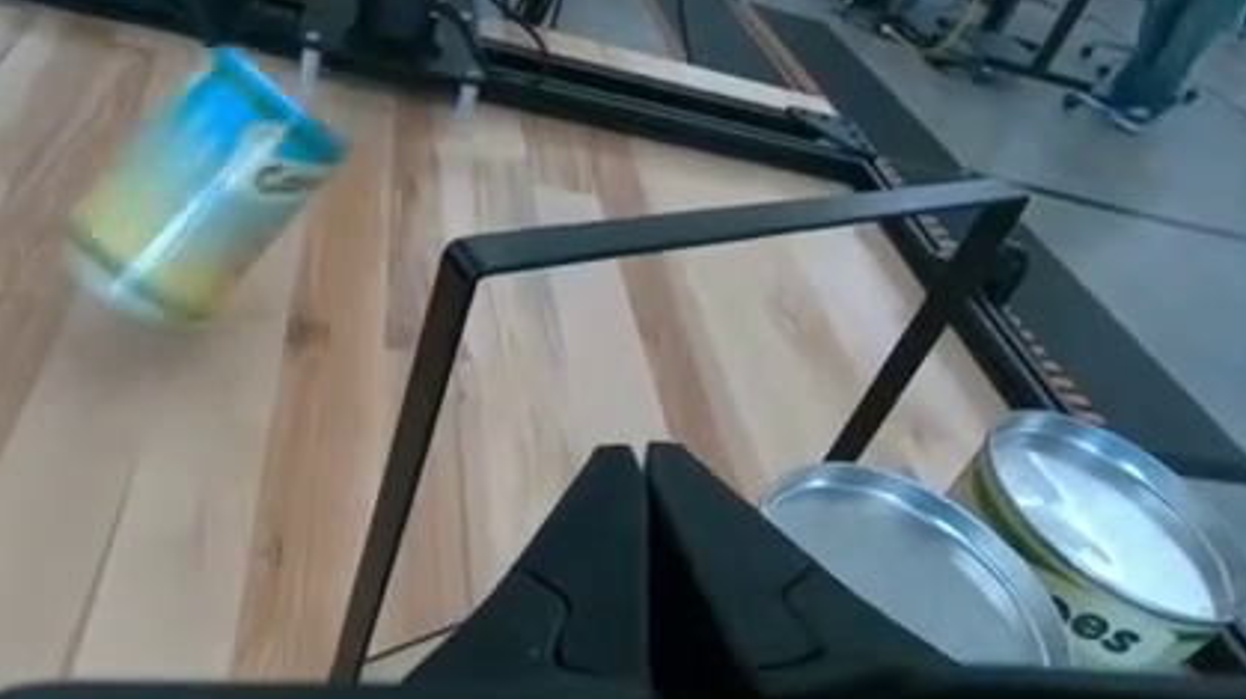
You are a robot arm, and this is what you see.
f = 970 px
Operator: Ignore everything else; how wide is the can at pixel (227, 162)? Measure in inches. Return JSON.
Robot: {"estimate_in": 2.5}
Operator: What is the distance between the camera and the can at pixel (227, 162)? Measure in inches. Return JSON.
Robot: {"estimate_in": 13.9}
